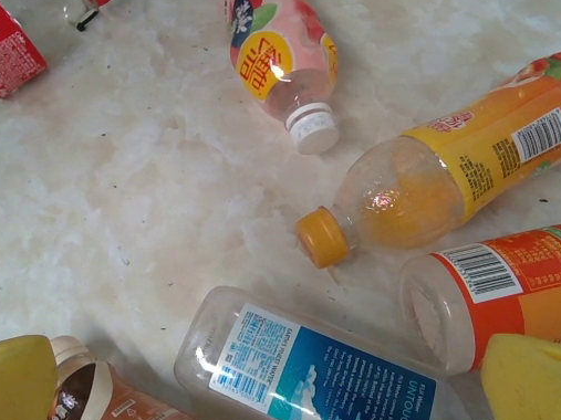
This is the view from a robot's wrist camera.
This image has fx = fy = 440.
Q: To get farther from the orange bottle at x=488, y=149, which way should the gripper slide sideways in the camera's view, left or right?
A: left
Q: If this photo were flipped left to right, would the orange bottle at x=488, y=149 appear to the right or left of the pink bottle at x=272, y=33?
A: left
